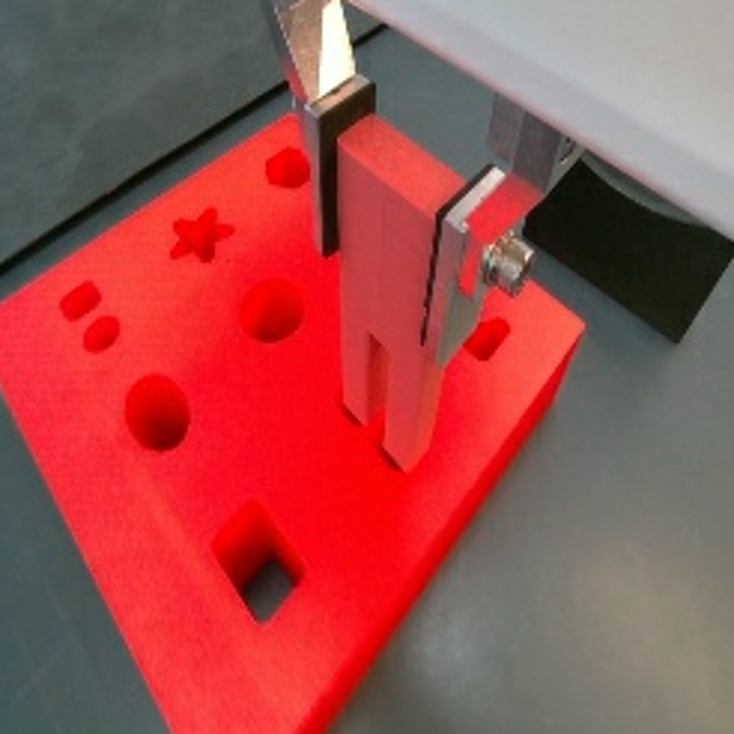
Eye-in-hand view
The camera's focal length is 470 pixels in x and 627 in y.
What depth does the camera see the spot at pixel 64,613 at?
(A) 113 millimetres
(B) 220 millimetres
B

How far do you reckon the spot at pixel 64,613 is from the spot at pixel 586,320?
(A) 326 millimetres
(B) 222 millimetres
A

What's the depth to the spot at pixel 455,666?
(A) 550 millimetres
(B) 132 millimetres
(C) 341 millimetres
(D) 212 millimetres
D

